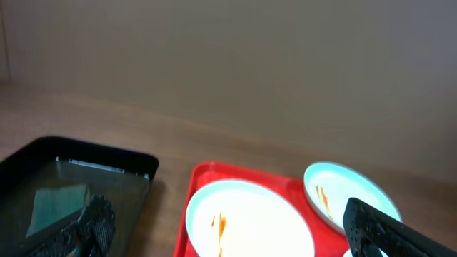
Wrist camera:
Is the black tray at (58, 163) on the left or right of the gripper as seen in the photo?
left
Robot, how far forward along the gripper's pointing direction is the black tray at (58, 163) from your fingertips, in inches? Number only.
9.1
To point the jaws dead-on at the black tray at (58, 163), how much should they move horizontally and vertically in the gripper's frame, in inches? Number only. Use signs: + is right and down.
-10.6, 5.3
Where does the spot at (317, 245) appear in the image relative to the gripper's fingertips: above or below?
below
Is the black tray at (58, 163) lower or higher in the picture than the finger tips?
higher
